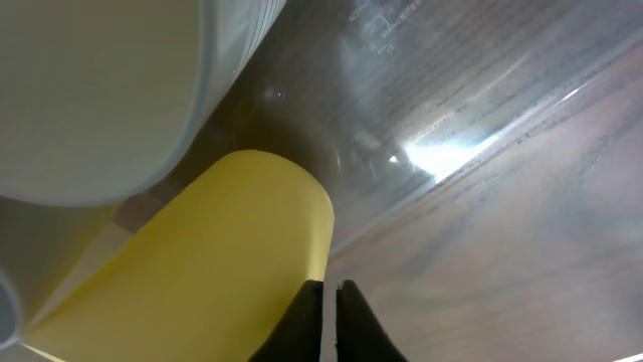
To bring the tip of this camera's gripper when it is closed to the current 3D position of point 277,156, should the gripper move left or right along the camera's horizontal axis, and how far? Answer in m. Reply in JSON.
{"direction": "left", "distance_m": 0.019}

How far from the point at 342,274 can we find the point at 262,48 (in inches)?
4.86

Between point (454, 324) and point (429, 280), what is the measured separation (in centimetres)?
4.5

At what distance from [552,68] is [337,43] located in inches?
3.00

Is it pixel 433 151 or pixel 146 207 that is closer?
pixel 433 151

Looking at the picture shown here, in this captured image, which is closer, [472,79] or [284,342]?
[284,342]

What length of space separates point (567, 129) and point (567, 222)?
0.050 m

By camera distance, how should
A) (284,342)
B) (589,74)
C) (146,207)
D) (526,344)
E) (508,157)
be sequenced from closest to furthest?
(284,342) → (589,74) → (508,157) → (146,207) → (526,344)

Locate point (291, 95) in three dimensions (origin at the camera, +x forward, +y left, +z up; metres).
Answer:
(0.128, 0.013, 0.034)

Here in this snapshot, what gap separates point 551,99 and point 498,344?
6.46 inches

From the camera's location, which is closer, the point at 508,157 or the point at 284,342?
the point at 284,342

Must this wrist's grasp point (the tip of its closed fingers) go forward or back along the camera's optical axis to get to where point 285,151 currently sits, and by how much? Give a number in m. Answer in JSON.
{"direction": "forward", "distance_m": 0.046}

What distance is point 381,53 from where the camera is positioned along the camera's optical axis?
0.381 ft

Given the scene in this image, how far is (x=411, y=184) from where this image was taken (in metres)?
0.146

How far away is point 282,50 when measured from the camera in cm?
11.9

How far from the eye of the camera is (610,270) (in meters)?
0.164

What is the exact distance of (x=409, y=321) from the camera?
0.202m

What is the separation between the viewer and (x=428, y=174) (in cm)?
14.2

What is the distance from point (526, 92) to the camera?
0.390 ft

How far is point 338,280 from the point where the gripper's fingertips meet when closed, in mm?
94

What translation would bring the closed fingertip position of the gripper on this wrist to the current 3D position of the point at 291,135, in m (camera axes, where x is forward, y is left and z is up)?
(0.042, 0.012, 0.053)

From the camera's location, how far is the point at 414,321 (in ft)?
0.661

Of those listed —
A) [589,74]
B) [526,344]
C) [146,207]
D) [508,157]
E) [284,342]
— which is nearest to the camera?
[284,342]

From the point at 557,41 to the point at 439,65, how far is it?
1.51 inches

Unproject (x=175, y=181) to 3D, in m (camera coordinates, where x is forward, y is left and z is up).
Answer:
(0.157, 0.072, 0.000)

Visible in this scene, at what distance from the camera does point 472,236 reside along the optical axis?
0.160m

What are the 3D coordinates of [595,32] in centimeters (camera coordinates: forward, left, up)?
(10.7, -9.0, 4.9)
